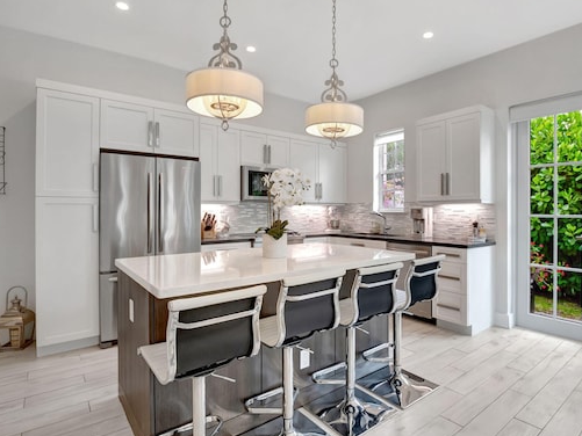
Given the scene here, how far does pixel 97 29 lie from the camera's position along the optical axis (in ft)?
11.8

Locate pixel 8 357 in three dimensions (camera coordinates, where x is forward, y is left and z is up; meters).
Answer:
(3.33, 2.55, -1.27)

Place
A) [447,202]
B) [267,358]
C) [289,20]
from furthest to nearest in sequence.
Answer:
[447,202] > [289,20] > [267,358]

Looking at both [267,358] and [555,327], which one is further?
[555,327]

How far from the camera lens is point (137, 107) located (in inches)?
147

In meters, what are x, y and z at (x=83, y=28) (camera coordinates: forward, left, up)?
(3.59, 2.06, 1.90)

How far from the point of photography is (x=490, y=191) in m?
3.85

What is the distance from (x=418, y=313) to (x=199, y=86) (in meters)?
3.54

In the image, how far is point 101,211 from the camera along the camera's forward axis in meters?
3.48

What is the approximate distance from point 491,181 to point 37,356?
4951 millimetres

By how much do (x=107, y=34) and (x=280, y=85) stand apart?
2186 millimetres

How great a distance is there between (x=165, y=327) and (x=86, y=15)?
3111 millimetres

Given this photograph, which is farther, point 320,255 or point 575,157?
point 575,157

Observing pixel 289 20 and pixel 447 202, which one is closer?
pixel 289 20

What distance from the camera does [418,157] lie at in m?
4.37

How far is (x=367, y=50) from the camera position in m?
3.87

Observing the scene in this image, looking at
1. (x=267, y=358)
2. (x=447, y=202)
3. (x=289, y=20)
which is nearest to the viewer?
(x=267, y=358)

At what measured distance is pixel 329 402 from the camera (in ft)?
7.86

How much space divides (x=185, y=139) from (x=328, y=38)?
193 cm

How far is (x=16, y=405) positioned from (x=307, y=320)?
2.21 m

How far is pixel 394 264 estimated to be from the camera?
2.18 m

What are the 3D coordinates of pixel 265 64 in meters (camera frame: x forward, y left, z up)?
(4.31, 0.30, 1.91)

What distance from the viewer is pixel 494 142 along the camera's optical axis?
3888 millimetres
